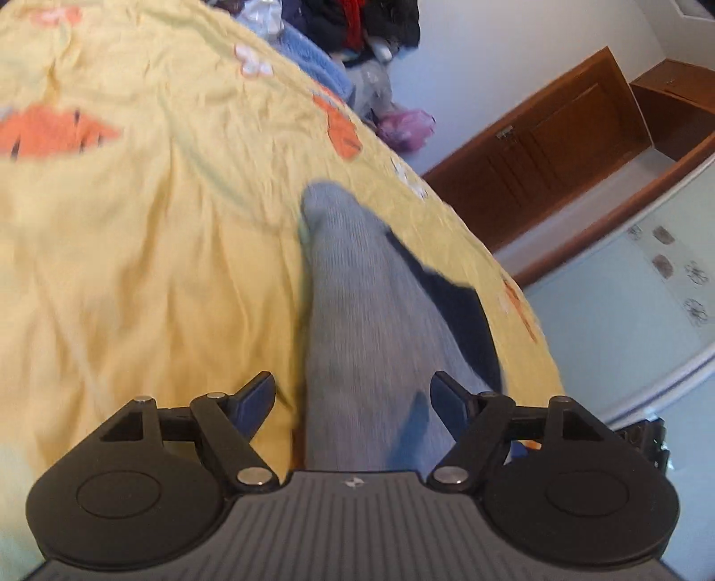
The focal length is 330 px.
In this photo, does point <602, 323> lie less than 40 cm from the point the shot was taken from? (yes/no)
Answer:
no
6 cm — is the yellow flowered bedsheet at <133, 250> closer than that to the camera? (yes/no)
Answer:
no
Please tell me whether point <351, 28> or the brown wooden cabinet at <558, 148> is farther from the camera. Reply in plain English.
Answer:
In terms of distance to the camera, between point <351, 28> and the brown wooden cabinet at <558, 148> the larger belongs to the brown wooden cabinet at <558, 148>.
Range to point <611, 307>? Reply in plain English.
Answer:
Point <611, 307> is at a depth of 103.1 cm.
